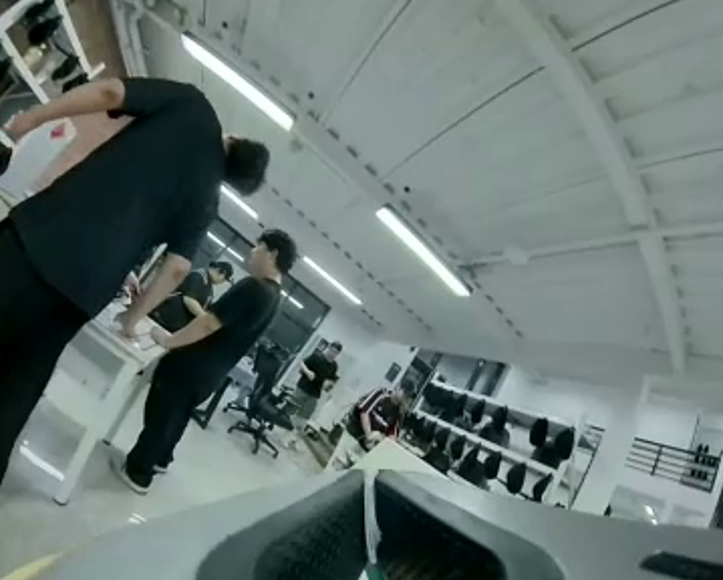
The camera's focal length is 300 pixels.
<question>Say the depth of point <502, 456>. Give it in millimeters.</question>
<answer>It's roughly 2364 mm from the lens.</answer>
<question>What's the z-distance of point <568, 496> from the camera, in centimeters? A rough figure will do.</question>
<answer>Maybe 196 cm.</answer>
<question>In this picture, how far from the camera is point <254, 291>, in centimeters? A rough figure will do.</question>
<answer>Point <254, 291> sits about 138 cm away.</answer>
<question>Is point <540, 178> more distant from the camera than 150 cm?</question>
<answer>yes</answer>
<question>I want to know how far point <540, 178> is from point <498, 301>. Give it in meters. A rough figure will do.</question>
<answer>Close to 1.84 m.</answer>
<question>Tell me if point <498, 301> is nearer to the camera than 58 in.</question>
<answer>no</answer>
